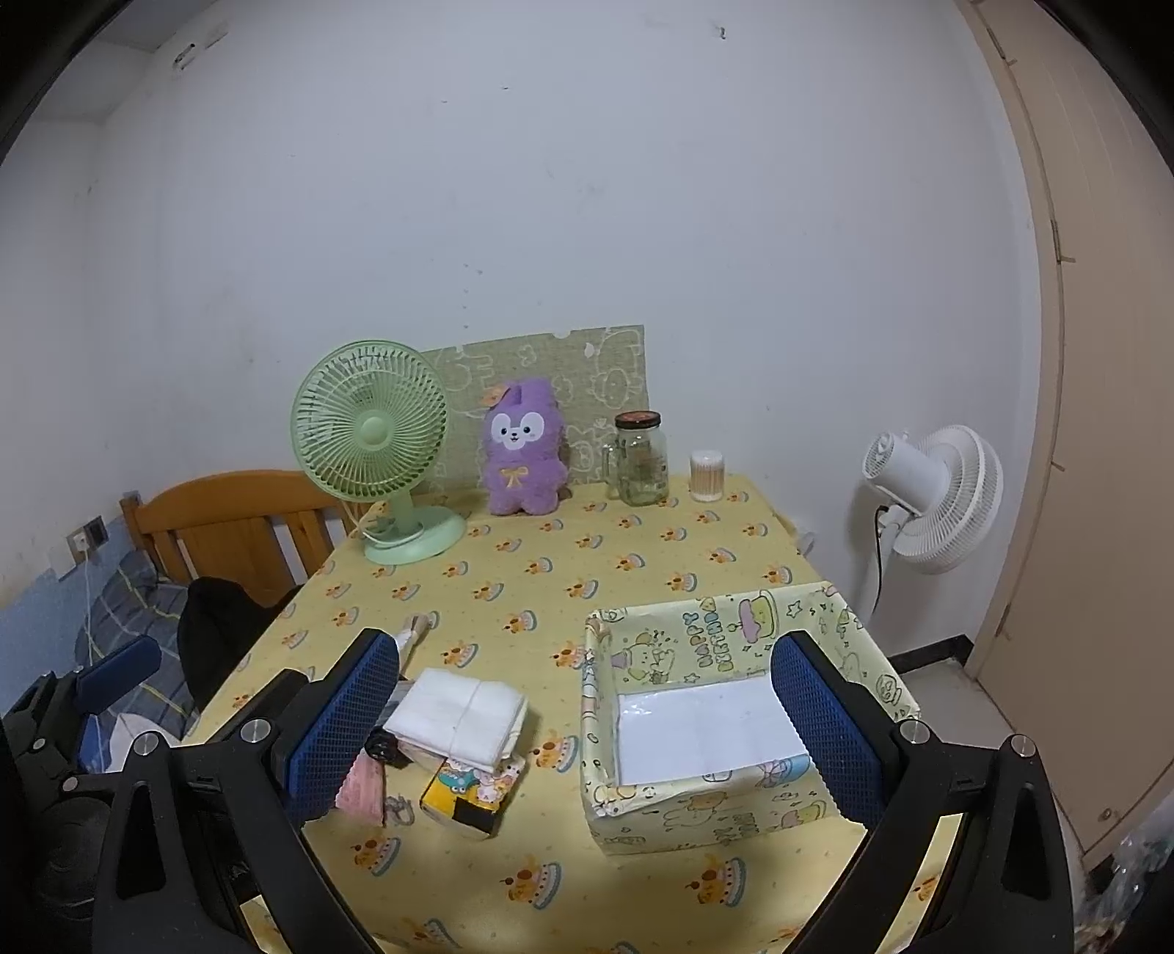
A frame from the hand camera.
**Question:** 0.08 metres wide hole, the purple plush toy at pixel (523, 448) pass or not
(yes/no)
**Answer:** no

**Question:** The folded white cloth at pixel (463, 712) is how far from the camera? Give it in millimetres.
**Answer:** It's about 288 millimetres away.

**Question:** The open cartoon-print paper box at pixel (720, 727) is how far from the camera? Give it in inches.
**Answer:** Somewhere near 12.2 inches.

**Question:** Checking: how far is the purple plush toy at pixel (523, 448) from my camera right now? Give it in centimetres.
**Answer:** About 70.7 centimetres.

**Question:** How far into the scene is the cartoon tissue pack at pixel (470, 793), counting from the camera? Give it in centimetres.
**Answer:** That's 25.6 centimetres.

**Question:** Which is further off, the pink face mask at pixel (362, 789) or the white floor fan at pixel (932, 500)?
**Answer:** the white floor fan

